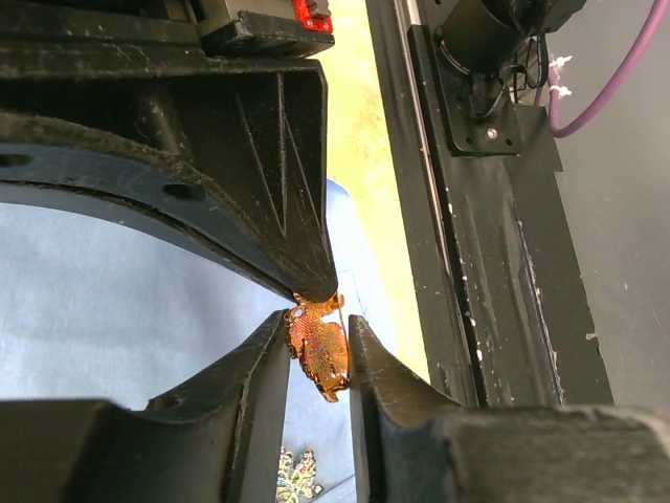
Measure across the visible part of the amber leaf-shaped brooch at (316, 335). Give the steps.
True size ≈ 3.1 cm
Edge pixels: (315, 302), (319, 392)
Size in pixels = sqrt((319 - 315)^2 + (392 - 302)^2) = 90 px
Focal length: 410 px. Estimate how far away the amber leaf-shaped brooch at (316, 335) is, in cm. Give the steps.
Depth = focal length * true size / size in pixels = 410 * 3.1 / 90 = 14.1 cm
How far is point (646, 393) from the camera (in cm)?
32.7
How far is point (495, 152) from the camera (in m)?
0.342
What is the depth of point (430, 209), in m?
0.329
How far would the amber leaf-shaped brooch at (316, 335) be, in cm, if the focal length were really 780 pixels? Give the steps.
Depth = focal length * true size / size in pixels = 780 * 3.1 / 90 = 26.9 cm
